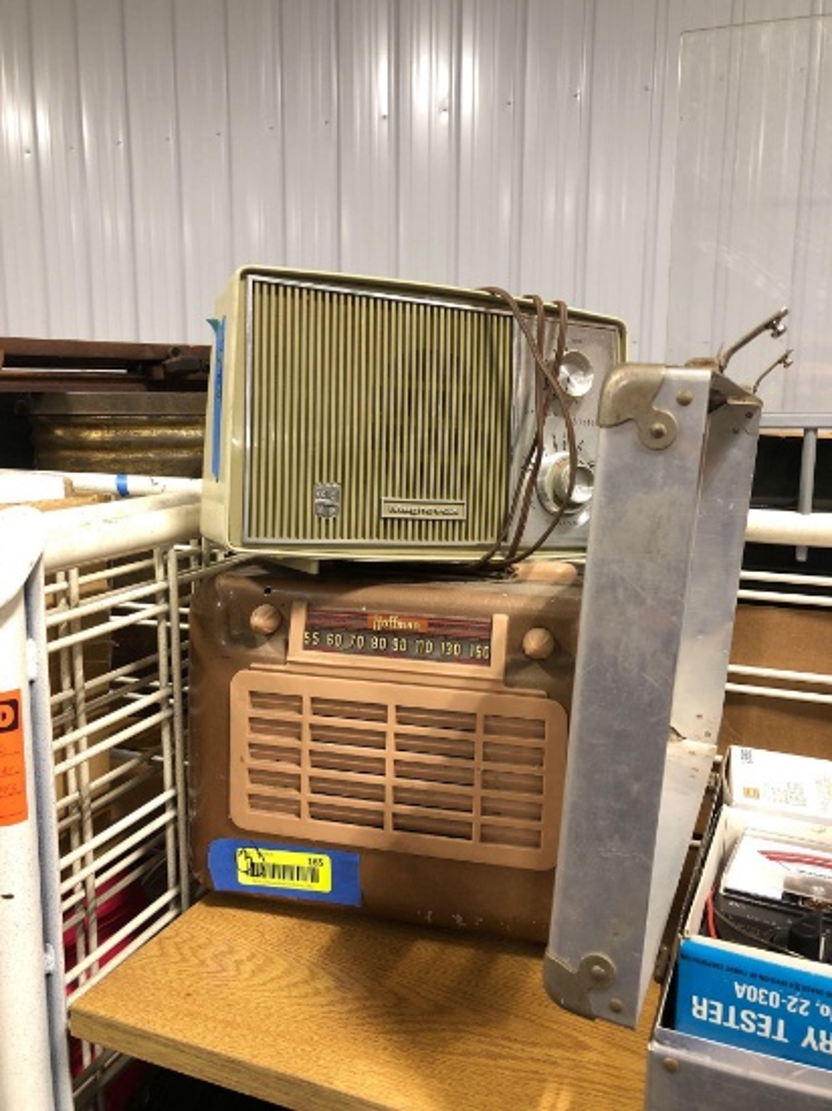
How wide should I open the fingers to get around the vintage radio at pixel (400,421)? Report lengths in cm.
25.2
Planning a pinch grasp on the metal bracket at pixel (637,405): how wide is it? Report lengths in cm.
4.3
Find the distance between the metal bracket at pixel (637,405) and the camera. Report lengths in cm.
58.7
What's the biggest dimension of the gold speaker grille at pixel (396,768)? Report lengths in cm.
21.5
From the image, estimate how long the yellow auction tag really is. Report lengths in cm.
6.4
